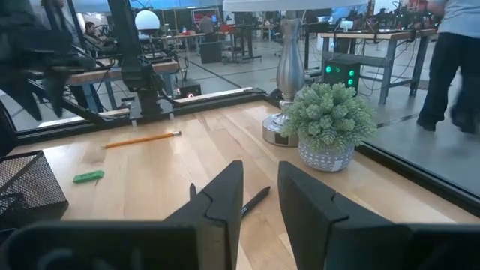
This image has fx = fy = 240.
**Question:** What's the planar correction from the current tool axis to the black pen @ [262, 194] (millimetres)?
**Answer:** 25 to the right, then 163 down

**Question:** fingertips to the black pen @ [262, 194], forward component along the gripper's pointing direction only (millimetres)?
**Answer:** 225

